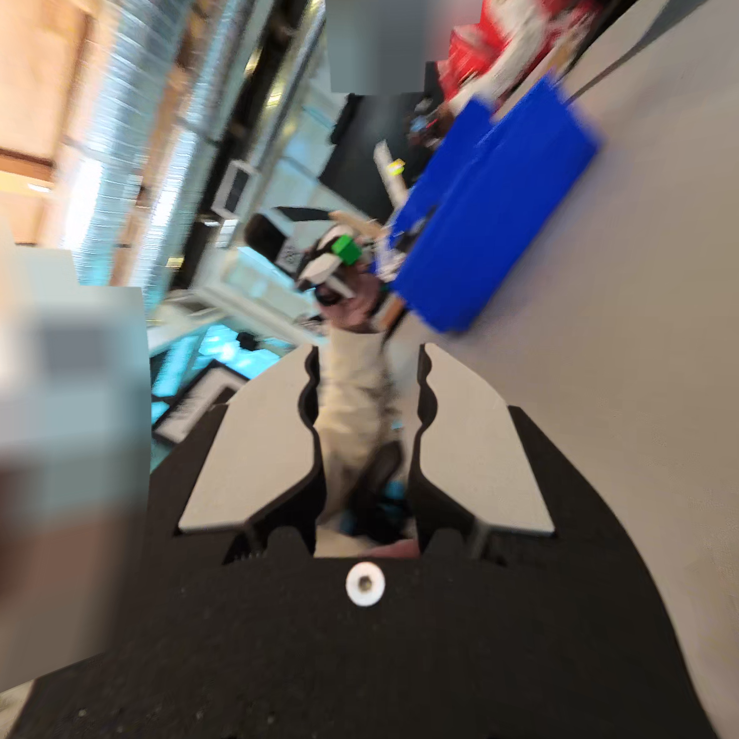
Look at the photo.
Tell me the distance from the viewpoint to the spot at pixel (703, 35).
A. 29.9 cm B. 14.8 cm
A.
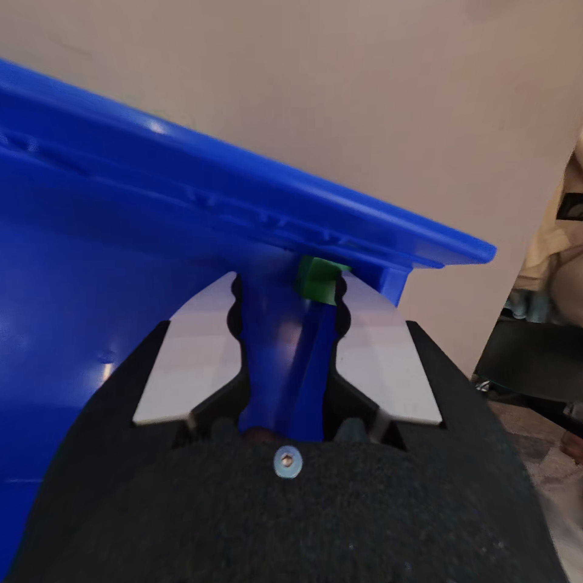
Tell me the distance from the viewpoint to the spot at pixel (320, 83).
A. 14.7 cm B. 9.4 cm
A.
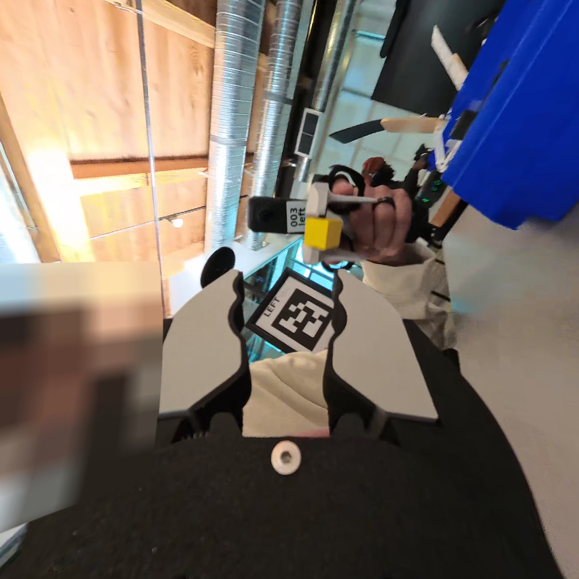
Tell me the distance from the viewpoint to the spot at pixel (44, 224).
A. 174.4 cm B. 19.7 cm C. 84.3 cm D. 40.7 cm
A.
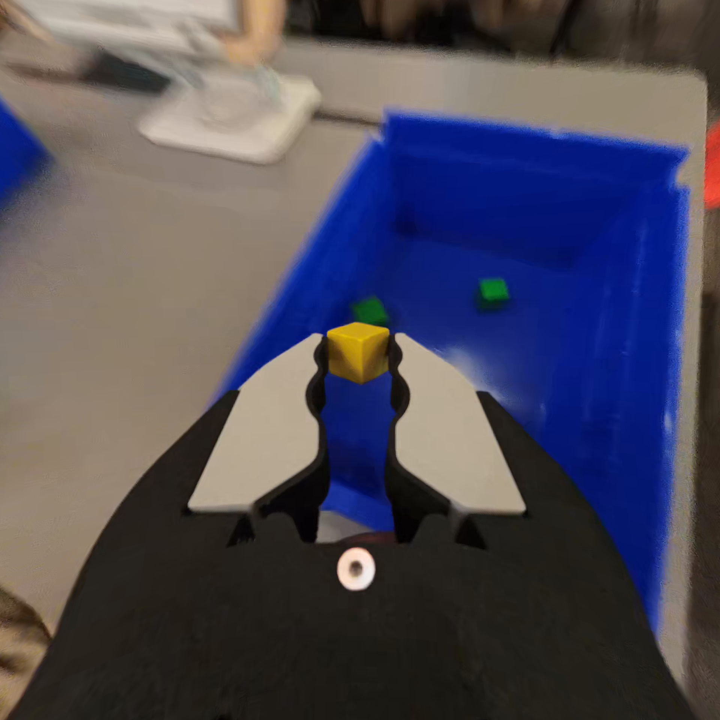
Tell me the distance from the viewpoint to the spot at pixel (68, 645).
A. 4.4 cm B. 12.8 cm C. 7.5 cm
A.
